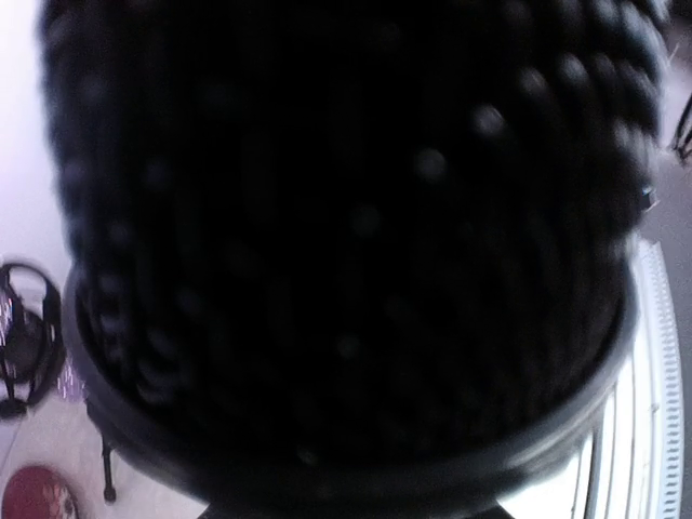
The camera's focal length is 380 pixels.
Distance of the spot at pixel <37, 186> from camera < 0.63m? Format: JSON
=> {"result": true}
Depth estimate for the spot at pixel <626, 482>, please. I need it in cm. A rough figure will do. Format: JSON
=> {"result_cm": 30}
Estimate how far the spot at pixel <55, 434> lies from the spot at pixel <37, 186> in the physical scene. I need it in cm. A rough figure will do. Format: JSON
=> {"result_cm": 34}
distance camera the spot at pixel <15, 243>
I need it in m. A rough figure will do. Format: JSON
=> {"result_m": 0.37}
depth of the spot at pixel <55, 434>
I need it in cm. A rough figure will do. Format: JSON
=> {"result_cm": 38}
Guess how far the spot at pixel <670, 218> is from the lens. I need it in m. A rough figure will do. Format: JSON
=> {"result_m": 0.51}
